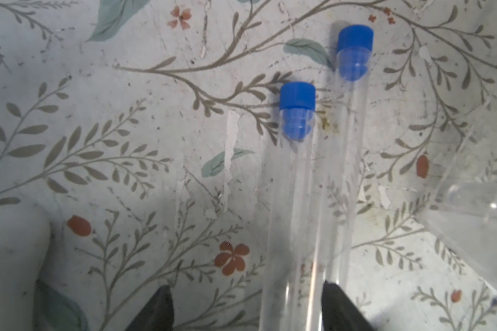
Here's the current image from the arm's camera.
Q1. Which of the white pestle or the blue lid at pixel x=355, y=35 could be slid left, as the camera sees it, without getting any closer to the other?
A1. the white pestle

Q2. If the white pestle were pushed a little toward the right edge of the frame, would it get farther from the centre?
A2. no

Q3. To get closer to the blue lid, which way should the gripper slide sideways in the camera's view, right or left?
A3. right

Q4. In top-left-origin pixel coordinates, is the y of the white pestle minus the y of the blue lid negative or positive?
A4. positive

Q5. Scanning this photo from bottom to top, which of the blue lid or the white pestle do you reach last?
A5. the blue lid

